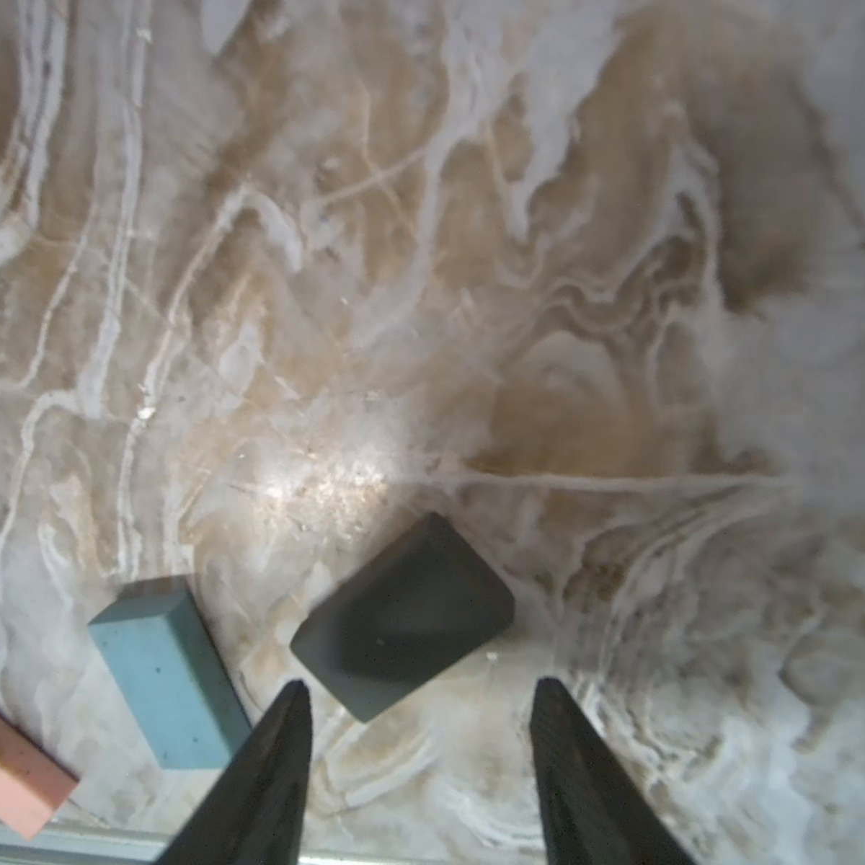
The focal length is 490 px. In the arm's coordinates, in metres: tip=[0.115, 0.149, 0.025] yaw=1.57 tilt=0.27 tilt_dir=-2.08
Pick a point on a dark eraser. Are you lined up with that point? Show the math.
Dark eraser: pixel (404, 614)
Spot straight below the gripper: (436, 676)
Offset right in the picture ≈ -0.006 m
Offset up in the picture ≈ 0.014 m
Picture right, in the arm's axes = (cos(yaw), sin(yaw)) = (cos(1.57), sin(1.57)) = (0.001, 1.000)
Picture up, in the arm's axes = (-sin(yaw), cos(yaw)) = (-1.000, 0.001)
Move = offset right × picture right + offset up × picture up = -0.006 × (0.001, 1.000) + 0.014 × (-1.000, 0.001) = (-0.014, -0.006) m
Target = tip + move = (0.115, 0.149) + (-0.014, -0.006) = (0.101, 0.143) m
Distance to move = √((-0.014)² + (-0.006)²) = 0.015 m
Lined up (within 0.02 m)? 0.015 < 0.02, so yes
